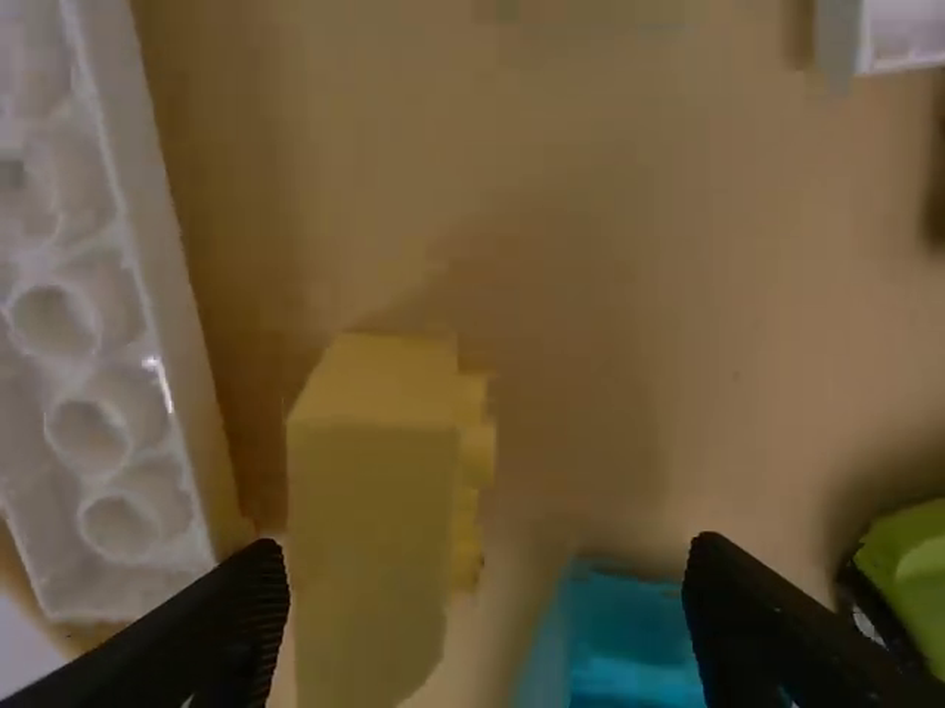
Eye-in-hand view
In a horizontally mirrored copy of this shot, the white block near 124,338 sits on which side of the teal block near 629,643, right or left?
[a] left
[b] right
[b]
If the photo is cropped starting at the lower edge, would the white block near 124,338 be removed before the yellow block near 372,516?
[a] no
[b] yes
[a]
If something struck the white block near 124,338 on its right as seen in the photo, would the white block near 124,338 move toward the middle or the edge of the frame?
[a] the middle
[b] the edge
[b]
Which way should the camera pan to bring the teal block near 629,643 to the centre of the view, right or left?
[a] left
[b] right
[b]
